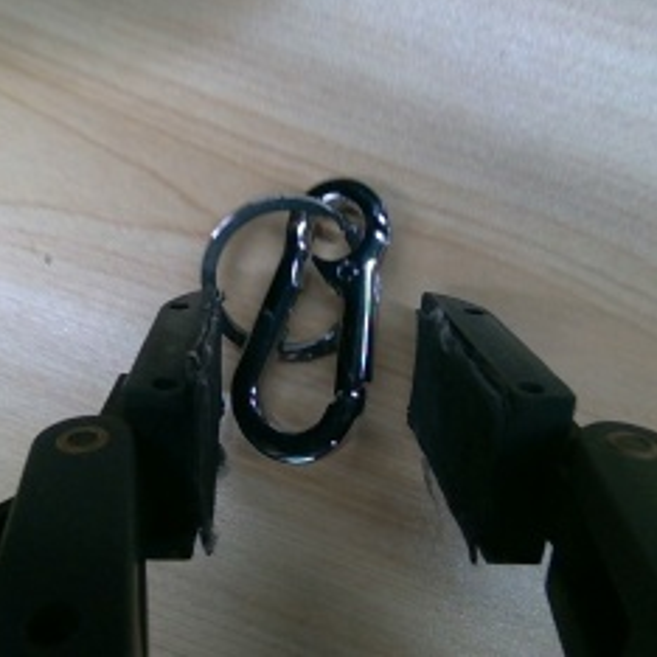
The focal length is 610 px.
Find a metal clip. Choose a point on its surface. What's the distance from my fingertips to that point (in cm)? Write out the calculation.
Where the fingertips would meet: at (316, 366), depth ≈ 11.2 cm
Metal clip: at (341, 197), depth ≈ 10.8 cm
Forward = object depth - fingertip depth = 10.8 - 11.2 = -0.4 cm
Right of the fingertips ≈ 0.4 cm
Down from the fingertips ≈ -3.0 cm
Distance = √(forward² + right² + down²) = √((-0.4)² + 0.4² + (-3.0)²) = 3.1 cm
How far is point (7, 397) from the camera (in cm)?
12.1
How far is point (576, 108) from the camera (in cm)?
10.4
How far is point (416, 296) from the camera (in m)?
0.110
